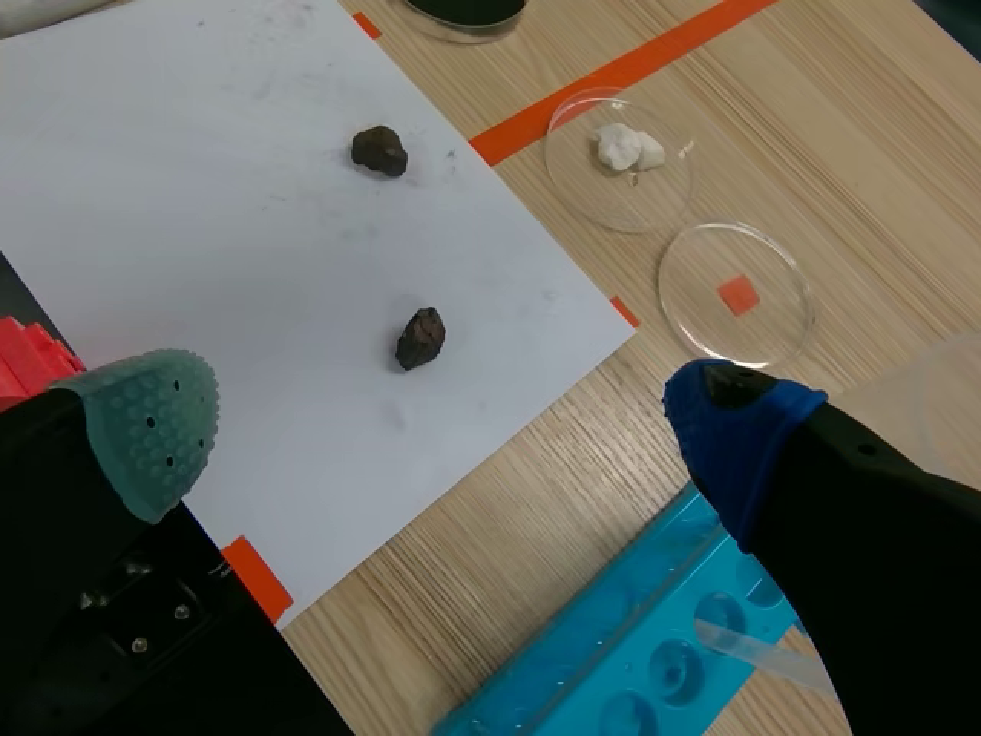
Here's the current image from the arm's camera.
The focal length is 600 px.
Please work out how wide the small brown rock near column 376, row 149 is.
2.8 cm
